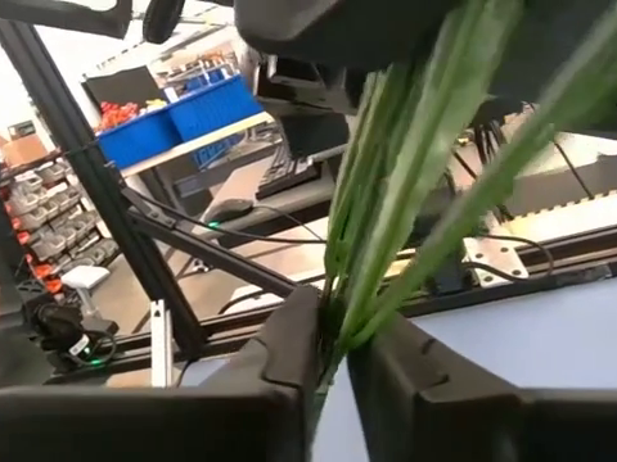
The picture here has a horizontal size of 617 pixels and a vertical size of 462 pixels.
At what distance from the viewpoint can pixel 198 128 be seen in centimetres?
208.9

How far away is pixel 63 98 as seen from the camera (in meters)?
0.463

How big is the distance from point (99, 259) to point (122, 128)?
200.5cm

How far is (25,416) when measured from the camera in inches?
1.30

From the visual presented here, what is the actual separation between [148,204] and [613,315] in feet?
1.715

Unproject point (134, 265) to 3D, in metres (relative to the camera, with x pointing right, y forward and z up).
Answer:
(-0.228, 0.531, -0.044)

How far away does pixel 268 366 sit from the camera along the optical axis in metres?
0.063

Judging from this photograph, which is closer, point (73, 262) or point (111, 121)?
point (111, 121)

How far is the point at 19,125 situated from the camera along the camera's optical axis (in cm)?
350.7

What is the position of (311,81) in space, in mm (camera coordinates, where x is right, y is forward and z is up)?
(1, 124, 44)

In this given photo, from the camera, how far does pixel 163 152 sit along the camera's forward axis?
2.106m

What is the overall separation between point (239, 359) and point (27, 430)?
34 millimetres

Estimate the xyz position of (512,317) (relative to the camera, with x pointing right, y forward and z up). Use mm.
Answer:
(214, 444, -91)

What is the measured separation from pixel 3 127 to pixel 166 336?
396.5 cm

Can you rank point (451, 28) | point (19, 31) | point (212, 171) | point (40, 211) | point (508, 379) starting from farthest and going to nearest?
point (40, 211), point (212, 171), point (19, 31), point (508, 379), point (451, 28)

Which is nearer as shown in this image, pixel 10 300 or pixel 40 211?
pixel 10 300

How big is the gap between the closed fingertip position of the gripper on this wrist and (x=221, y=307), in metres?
0.597

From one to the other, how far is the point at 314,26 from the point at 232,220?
2.737 feet

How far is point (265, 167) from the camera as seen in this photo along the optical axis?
1.224m

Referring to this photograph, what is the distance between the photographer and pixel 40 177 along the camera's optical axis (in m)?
3.503

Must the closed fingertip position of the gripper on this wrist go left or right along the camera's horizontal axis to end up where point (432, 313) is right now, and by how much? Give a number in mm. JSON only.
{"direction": "right", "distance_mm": 140}

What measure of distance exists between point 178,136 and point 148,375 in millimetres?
1731

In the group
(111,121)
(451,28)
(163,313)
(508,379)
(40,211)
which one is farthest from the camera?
(40,211)

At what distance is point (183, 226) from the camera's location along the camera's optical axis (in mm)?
525

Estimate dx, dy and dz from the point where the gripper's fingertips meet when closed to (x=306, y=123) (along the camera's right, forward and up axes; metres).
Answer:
(-0.007, 0.100, 0.073)

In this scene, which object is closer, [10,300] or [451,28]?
[451,28]

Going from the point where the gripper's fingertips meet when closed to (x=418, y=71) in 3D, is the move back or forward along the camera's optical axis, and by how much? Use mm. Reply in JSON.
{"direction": "back", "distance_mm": 32}
